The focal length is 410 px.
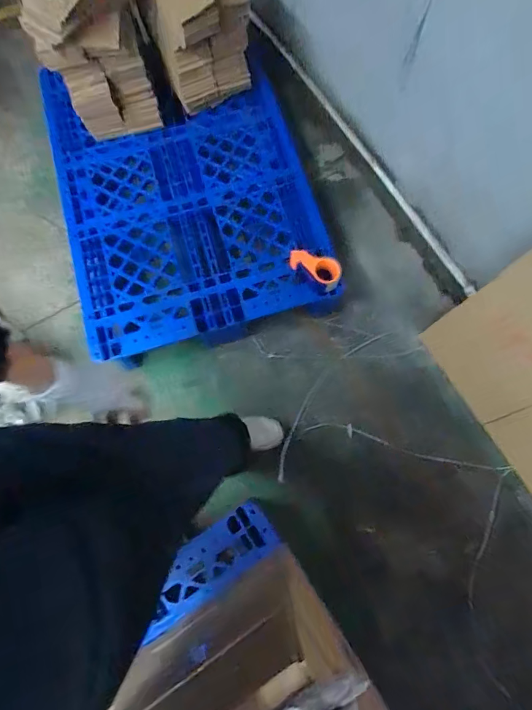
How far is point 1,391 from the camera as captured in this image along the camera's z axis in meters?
0.44

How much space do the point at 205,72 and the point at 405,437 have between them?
4.487 feet

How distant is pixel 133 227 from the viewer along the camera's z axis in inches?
54.66

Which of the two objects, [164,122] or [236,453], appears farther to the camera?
[164,122]

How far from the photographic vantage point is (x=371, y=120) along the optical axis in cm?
153.3

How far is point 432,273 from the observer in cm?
142.5

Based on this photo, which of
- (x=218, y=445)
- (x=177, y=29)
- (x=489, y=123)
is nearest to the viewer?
(x=218, y=445)

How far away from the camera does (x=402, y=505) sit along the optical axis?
1.27 meters

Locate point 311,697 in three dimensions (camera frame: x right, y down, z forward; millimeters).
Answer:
(44, 335, 398)

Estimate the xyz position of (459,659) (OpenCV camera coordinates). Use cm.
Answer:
(70.6, 111.4, 149.4)

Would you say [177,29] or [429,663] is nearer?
[177,29]

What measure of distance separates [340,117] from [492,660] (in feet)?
6.82

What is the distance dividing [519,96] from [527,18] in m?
0.20

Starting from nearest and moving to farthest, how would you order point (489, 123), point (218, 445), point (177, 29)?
point (218, 445) < point (177, 29) < point (489, 123)

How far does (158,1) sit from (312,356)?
1143mm

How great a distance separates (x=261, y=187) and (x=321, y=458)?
0.93 m

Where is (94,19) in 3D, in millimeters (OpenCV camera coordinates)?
(-473, -922, 1127)

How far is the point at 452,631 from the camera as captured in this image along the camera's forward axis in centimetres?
155.8

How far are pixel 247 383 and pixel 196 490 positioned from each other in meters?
0.67

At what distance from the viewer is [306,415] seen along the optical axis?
134.5 centimetres

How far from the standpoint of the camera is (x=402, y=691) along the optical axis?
1477 millimetres

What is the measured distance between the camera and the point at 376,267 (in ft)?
4.83

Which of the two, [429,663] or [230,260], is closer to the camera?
[230,260]
